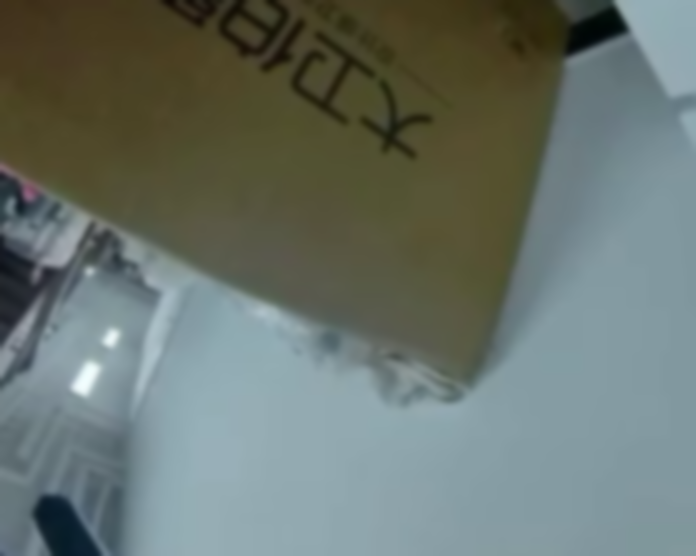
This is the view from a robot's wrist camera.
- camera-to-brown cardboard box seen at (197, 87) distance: 32.8 cm
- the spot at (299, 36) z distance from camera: 35.8 cm
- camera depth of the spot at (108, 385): 468.7 cm
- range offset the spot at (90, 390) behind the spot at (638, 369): 424.5 cm
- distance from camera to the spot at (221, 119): 34.1 cm
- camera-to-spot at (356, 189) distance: 40.5 cm
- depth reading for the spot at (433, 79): 43.4 cm
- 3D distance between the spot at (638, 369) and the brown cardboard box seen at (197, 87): 49.2 cm
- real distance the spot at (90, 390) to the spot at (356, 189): 538.2 cm
